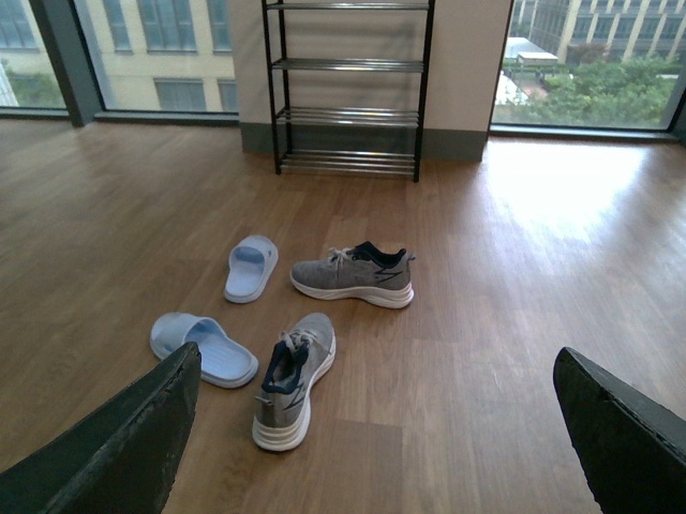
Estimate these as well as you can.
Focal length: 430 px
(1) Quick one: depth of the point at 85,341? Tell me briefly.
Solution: 79.8 cm.
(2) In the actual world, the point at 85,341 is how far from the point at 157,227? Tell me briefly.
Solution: It comes to 45.7 cm.
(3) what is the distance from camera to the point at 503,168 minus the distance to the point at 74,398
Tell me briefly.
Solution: 88.8 cm behind.
